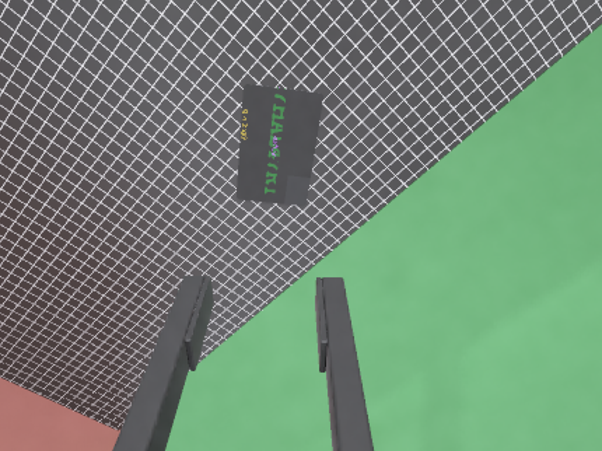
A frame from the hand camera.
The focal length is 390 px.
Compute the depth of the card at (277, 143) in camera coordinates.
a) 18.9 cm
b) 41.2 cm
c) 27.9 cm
c
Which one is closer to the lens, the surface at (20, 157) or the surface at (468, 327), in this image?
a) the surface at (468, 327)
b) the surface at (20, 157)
b
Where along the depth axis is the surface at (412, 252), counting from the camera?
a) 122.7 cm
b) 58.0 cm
a
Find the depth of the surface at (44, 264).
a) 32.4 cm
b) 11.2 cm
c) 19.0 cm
a
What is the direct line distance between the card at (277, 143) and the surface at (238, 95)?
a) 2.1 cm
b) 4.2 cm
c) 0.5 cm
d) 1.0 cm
b
